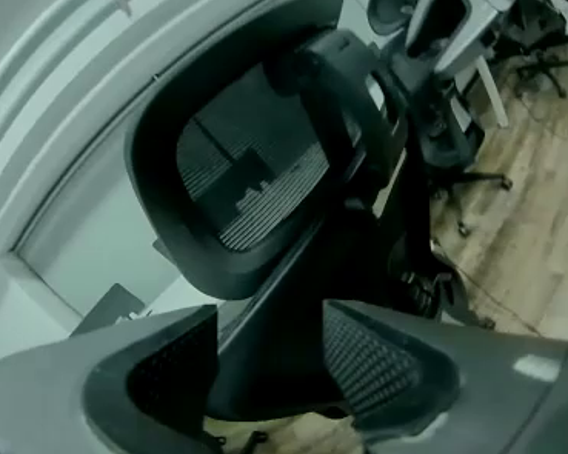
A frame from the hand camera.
Tell which is farther away: the surface at (461, 254) or the surface at (117, 126).
=> The surface at (117, 126)
Distance from the surface at (130, 108) to the surface at (59, 73) in centimetres?
=> 48.7 cm
How far is the surface at (59, 73) from where the picture was taken in centimetres?
=> 75.1 cm
In terms of distance to the camera, which is greater: the surface at (434, 153) or the surface at (130, 108)?
=> The surface at (130, 108)
